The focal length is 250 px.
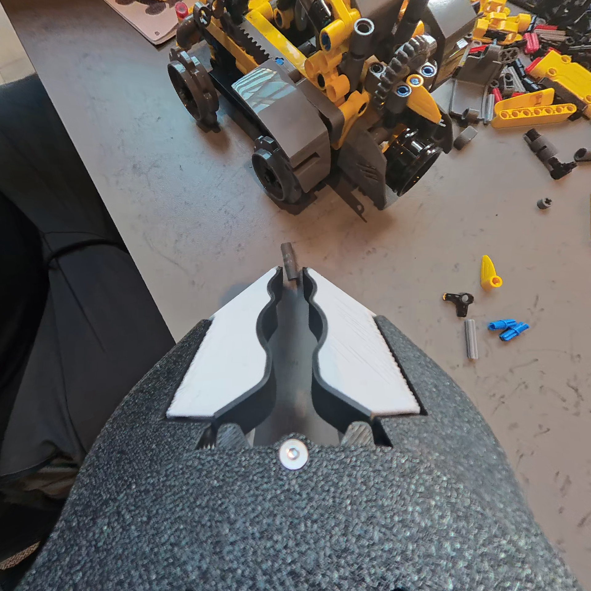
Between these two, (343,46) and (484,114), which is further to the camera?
(484,114)

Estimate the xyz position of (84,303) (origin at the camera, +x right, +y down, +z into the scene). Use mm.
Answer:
(-216, 9, 254)

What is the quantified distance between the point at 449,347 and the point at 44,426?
0.333 metres

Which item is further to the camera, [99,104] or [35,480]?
[35,480]

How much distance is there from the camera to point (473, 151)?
178mm

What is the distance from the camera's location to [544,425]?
0.145 meters

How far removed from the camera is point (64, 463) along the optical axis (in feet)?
0.756

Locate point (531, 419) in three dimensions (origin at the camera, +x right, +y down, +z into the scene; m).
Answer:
(0.138, 0.073, 0.145)

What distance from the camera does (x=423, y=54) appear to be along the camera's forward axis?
0.351 feet

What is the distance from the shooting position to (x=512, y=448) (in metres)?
0.142

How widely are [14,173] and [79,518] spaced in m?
0.407

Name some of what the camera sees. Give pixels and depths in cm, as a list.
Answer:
- small black connector (460, 302): 15.2 cm
- small dark grey pin (289, 262): 15.6 cm
- grey axle (470, 339): 15.0 cm
- grey bench (134, 134): 17.7 cm

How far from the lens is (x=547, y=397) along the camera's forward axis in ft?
0.485

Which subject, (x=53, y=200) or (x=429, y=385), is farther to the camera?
(x=53, y=200)

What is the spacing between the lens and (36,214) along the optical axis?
0.276 metres

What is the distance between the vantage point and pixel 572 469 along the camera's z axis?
0.461ft

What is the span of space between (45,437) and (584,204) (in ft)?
1.509

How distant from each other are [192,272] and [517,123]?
9.95 inches
